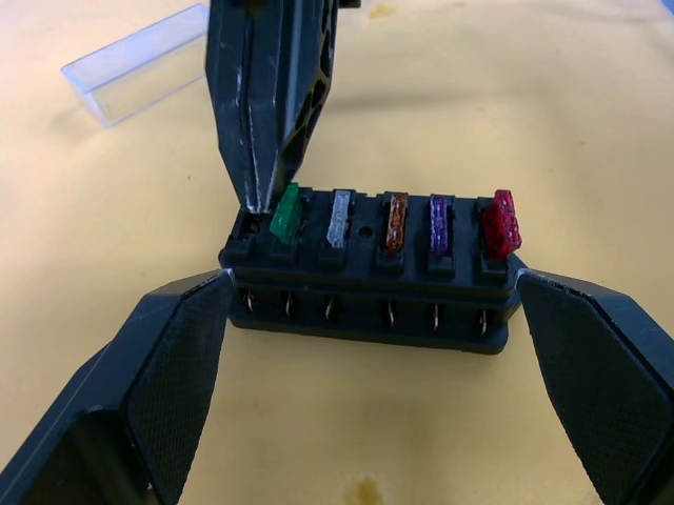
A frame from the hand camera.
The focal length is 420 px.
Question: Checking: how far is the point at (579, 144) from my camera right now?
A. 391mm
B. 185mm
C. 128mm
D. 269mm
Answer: B

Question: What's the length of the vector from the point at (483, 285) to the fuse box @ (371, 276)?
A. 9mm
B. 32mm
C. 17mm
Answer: B

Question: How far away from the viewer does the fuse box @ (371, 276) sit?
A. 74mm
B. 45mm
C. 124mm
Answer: C

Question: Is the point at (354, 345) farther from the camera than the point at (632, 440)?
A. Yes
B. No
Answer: A

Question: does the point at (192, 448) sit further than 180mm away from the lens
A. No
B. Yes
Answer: A

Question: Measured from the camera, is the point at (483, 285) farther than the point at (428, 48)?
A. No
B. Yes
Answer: A

